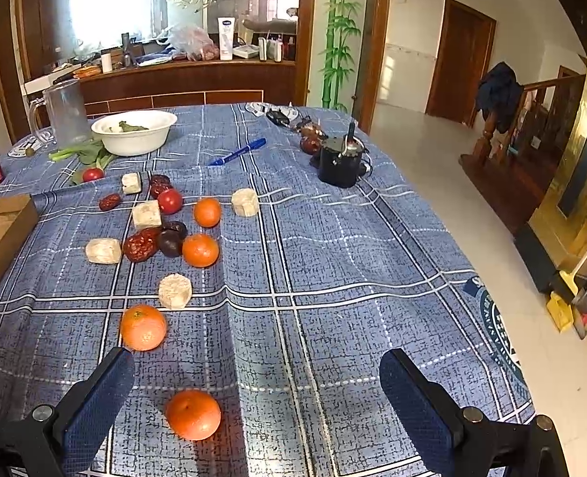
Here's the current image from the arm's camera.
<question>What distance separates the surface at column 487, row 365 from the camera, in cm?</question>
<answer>19.2 centimeters</answer>
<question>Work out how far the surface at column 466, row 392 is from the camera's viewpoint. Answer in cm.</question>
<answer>17.9 centimeters</answer>
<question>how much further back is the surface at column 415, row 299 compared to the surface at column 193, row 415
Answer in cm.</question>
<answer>11.3 centimeters</answer>
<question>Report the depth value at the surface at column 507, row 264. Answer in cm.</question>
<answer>158.6 centimeters</answer>
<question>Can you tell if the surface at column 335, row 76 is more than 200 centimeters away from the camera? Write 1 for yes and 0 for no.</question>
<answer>0</answer>
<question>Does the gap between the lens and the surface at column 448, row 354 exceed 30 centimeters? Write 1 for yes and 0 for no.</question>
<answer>0</answer>
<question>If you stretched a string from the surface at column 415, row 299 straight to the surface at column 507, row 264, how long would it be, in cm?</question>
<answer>187.1 centimeters</answer>
